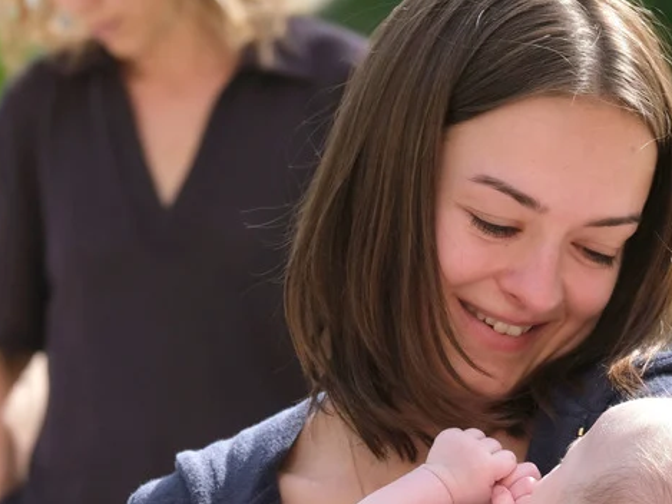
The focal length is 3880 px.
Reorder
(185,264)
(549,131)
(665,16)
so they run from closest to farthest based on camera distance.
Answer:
1. (549,131)
2. (185,264)
3. (665,16)

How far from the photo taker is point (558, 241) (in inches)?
136

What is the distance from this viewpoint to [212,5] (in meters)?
5.99

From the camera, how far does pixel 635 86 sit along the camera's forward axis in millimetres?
3445

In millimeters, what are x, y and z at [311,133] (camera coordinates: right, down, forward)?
(-35, -171, 5606)

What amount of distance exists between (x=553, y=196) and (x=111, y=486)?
2.42 meters

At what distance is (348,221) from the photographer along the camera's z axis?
3.73 meters

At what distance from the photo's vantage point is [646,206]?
3629mm

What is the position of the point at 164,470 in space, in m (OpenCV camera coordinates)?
(-0.25, 0.32, 5.71)

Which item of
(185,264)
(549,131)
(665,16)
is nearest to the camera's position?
(549,131)

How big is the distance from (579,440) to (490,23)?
393 millimetres

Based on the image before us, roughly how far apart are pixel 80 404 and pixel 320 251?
2.07 metres

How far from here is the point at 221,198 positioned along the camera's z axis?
225 inches

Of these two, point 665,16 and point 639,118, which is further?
point 665,16

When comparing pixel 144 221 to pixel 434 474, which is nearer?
pixel 434 474

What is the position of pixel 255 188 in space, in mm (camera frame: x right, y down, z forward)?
(-119, -94, 5737)

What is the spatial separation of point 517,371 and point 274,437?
296mm

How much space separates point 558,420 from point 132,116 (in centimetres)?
244

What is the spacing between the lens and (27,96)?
19.6ft

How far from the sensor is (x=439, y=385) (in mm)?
3652

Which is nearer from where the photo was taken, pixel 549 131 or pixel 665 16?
pixel 549 131

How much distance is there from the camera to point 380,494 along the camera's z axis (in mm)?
3488

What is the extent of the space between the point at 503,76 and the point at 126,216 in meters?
2.32
